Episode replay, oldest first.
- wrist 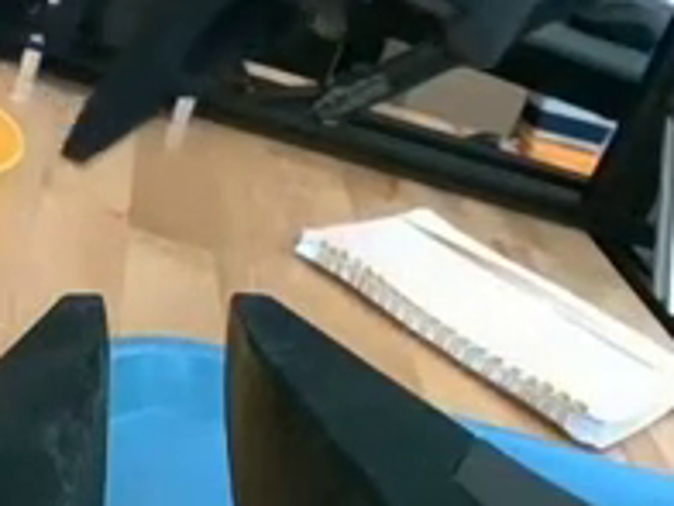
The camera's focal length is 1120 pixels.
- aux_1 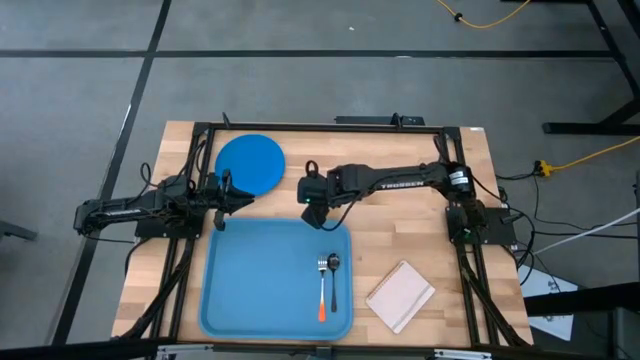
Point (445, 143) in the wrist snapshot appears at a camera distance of 0.924 meters.
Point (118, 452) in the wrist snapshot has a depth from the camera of 0.428 meters.
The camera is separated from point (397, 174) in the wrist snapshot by 0.882 meters.
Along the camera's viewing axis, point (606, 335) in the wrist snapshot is 0.707 meters out.
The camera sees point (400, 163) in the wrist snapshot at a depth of 0.882 meters.
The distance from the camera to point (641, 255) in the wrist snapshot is 0.872 meters.
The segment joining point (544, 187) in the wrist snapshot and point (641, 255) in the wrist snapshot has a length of 0.089 meters.
